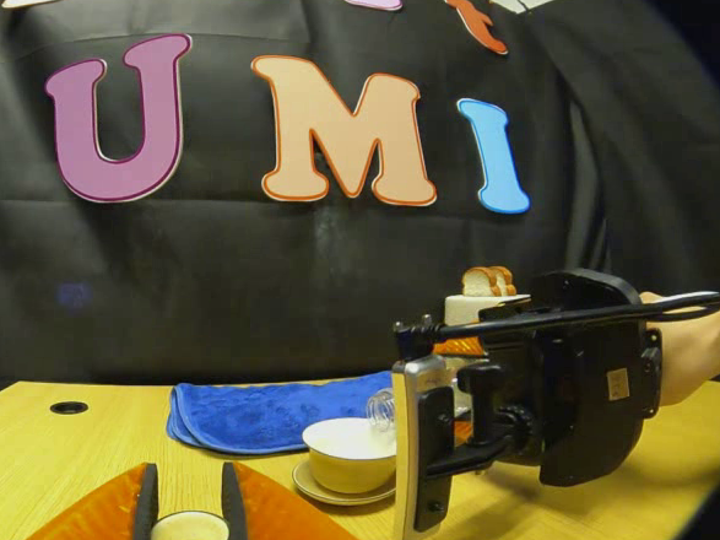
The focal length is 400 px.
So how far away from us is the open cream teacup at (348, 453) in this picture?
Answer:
10.3 in
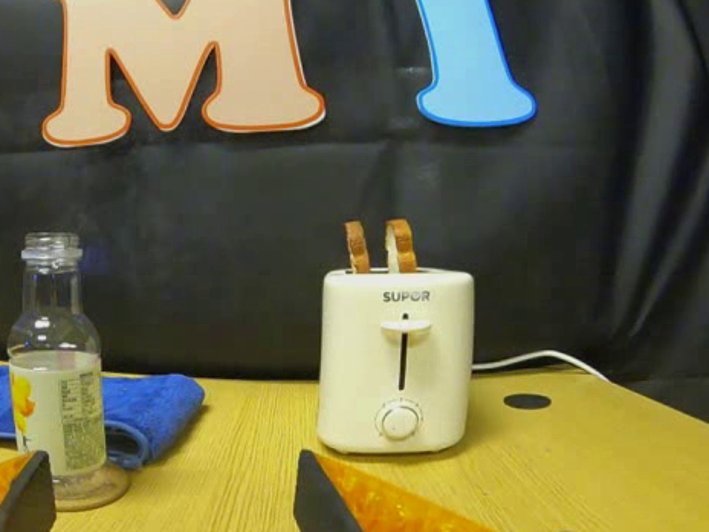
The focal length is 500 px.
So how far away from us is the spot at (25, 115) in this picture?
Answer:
21.0 in
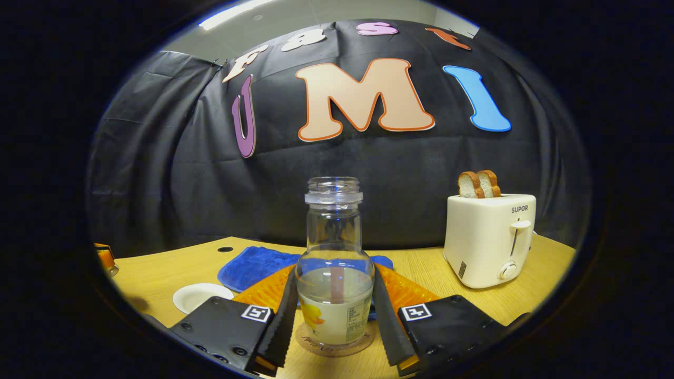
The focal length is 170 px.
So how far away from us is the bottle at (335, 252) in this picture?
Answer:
4.1 in
